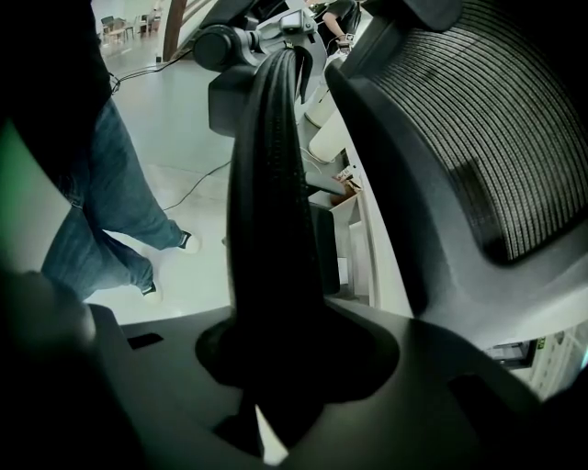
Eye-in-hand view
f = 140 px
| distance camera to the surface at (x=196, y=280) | 0.795 m |
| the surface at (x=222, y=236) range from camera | 0.965 m |
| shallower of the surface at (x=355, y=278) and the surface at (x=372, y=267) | The surface at (x=372, y=267) |
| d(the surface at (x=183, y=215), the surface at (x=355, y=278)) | 1.427 m |
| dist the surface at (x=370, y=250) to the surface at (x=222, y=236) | 0.979 m |
